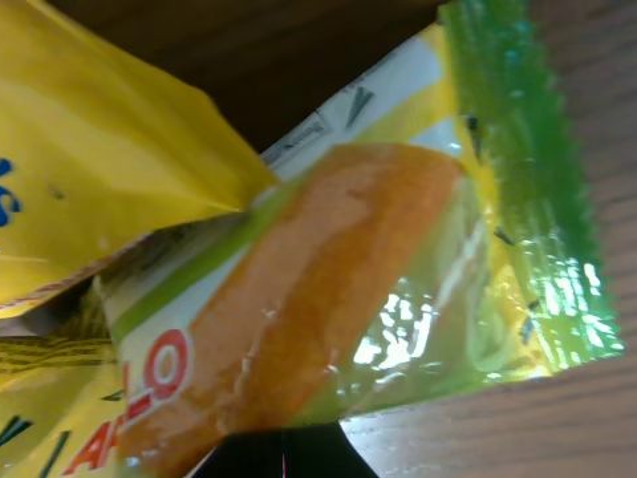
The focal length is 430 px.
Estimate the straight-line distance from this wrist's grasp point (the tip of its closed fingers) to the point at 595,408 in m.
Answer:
0.070

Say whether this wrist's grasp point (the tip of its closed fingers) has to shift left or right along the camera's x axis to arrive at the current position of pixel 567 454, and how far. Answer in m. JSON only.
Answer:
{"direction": "right", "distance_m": 0.069}

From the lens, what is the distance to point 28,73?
2.27 inches

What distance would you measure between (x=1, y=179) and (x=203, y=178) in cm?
2.9

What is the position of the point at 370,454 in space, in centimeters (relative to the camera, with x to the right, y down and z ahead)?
(1.3, 5.5, 11.0)

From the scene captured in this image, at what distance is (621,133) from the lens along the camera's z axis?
6.7 centimetres

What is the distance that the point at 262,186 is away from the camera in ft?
0.234

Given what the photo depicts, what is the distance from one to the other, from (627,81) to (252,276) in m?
0.060

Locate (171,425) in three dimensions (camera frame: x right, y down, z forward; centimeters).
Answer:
(-2.5, 3.2, 7.2)

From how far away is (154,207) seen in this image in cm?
6.3

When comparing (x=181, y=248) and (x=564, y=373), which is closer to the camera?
(x=181, y=248)

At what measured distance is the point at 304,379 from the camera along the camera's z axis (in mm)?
68

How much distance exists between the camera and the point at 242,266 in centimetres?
7.0

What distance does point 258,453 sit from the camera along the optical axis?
0.200 ft

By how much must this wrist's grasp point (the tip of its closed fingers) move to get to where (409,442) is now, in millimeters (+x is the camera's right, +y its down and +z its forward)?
(31, 15, 13)

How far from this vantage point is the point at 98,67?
0.062 metres

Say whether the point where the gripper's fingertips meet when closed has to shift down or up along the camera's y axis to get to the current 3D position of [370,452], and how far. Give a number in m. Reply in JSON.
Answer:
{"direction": "down", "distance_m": 0.019}

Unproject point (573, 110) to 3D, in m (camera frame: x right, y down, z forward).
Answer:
(0.037, -0.019, 0.066)

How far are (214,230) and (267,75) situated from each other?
0.029 meters

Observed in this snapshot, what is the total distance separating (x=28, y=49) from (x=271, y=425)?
0.067m

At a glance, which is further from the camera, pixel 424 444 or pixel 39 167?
pixel 424 444

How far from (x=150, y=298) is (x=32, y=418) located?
3.5 cm

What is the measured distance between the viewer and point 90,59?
2.44 inches

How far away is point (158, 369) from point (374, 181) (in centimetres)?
4.9
